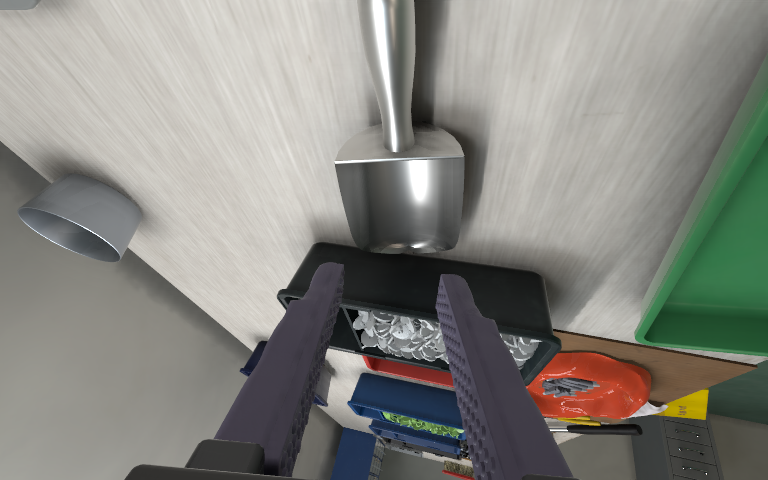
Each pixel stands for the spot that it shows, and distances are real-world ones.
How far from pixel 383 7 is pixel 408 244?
210 mm

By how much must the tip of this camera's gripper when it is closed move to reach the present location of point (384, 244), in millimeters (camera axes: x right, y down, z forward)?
(-3, -17, 147)

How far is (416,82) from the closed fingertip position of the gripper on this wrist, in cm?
11.0

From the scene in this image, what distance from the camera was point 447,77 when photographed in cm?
19.0

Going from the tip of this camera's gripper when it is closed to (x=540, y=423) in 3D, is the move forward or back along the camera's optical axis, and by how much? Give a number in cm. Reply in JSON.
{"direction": "back", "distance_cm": 8.3}

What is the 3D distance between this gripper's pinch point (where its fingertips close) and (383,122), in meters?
0.084

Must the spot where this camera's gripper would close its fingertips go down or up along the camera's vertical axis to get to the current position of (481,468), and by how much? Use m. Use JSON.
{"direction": "down", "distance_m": 0.031}

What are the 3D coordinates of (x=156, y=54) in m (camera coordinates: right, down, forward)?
(-0.136, -0.111, 0.219)

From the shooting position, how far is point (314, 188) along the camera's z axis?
0.954ft

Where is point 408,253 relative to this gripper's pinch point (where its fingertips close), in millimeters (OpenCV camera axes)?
(20, -8, 171)

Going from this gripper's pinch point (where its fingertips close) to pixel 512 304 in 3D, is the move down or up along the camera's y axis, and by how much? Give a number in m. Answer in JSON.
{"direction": "down", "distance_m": 0.031}

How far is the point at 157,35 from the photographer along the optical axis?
20.8 centimetres

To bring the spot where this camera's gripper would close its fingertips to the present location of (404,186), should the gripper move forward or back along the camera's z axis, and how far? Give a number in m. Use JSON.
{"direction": "forward", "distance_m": 0.095}

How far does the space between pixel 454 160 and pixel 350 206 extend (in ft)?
0.243

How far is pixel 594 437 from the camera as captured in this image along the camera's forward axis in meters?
2.555

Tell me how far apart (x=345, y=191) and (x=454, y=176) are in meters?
0.068

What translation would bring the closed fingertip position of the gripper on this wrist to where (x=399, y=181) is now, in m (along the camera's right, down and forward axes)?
(0.008, -0.061, 0.089)

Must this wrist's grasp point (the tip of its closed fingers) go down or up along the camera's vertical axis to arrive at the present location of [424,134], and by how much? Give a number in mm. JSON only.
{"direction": "up", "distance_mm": 80}

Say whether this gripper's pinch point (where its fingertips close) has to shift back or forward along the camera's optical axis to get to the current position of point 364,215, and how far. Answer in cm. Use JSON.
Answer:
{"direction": "forward", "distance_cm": 10.0}

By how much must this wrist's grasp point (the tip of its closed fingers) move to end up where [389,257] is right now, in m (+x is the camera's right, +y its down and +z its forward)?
(0.002, -0.005, 0.165)
